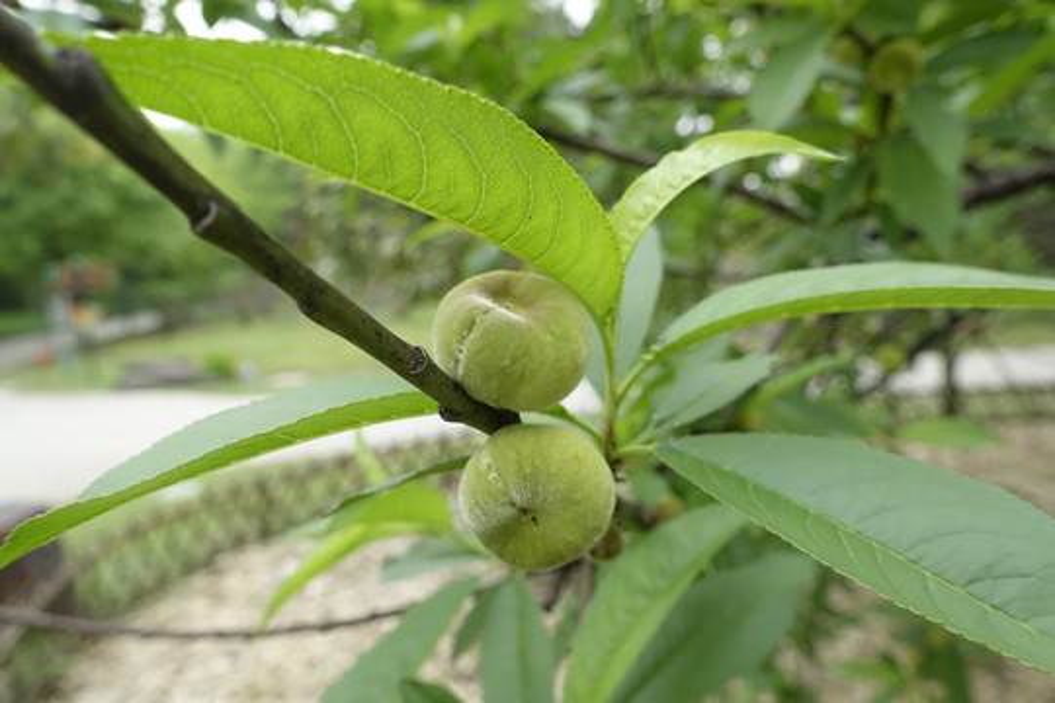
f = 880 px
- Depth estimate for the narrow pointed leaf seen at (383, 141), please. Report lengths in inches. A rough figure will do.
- The narrow pointed leaf seen at (383, 141) sits about 6 in away.
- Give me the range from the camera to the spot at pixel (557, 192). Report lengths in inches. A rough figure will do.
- Depth: 6 in.
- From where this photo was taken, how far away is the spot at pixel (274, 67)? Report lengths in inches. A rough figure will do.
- 5 in from the camera.
